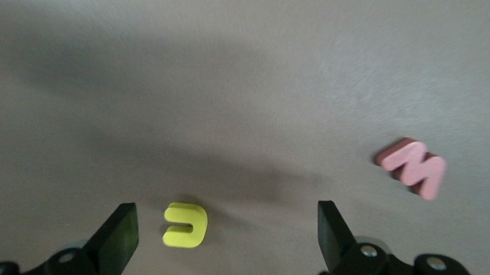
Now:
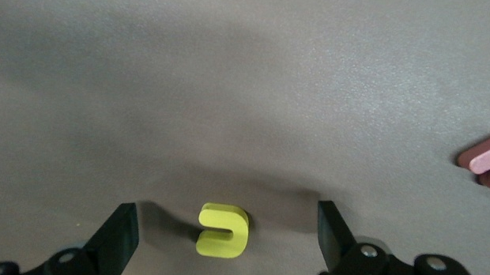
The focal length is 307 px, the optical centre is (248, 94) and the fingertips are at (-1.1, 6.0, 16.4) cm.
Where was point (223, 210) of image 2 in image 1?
[185, 208]
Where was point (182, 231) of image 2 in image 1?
[152, 226]
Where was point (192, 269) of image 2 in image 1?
[160, 257]
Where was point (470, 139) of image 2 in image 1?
[384, 142]
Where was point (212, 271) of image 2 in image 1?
[177, 259]
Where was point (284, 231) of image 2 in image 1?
[238, 222]
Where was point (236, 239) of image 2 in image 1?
[196, 231]
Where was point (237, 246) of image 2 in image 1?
[196, 237]
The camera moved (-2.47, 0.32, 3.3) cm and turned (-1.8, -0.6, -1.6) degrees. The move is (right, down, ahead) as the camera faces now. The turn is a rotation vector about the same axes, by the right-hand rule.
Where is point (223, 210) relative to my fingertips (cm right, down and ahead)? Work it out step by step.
In image 1: (185, 208)
Lens distortion: small
Without the rotation = (185, 208) rotated by (1.8, 0.6, 1.6) degrees = (186, 195)
Shift in x = 186 − 223 = -37 px
Pixels from centre = 186 − 248 = -62 px
Depth = (focal length × move right − pixels from centre × move ahead) ÷ shift = (307 × (-2.47) − (-62) × 3.3) ÷ (-37) = (-758.29 − (-204.6)) ÷ (-37) = -553.69 ÷ (-37) = 15.0 cm
Right of the camera = (x − centre x) × depth ÷ focal length = (223 − 248) × 15.0 ÷ 307 = -1.2 cm
Down from the camera = (y − centre y) × depth ÷ focal length = (210 − 94) × 15.0 ÷ 307 = 5.7 cm
Offset = (right, down, depth) − fingertips = (-1.2, 5.7, 15.0) − (-1.1, 6.0, 16.4) = (-0.1, -0.3, -1.4) cm
Between the fingers? yes
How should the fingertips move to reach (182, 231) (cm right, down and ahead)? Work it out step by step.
In image 1: (152, 226)
Lens distortion: small
Without the rotation = (152, 226) rotated by (1.8, 0.6, 1.6) degrees = (153, 212)
Shift in x = 153 − 182 = -29 px
Pixels from centre = 153 − 248 = -95 px
Depth = (focal length × move right − pixels from centre × move ahead) ÷ shift = (307 × (-2.47) − (-95) × 3.3) ÷ (-29) = (-758.29 − (-313.5)) ÷ (-29) = -444.79 ÷ (-29) = 15.3 cm
Right of the camera = (x − centre x) × depth ÷ focal length = (182 − 248) × 15.3 ÷ 307 = -3.3 cm
Down from the camera = (y − centre y) × depth ÷ focal length = (231 − 94) × 15.3 ÷ 307 = 6.8 cm
Offset = (right, down, depth) − fingertips = (-3.3, 6.8, 15.3) − (-1.1, 6.0, 16.4) = (-2.2, 0.8, -1.1) cm
Between the fingers? maybe
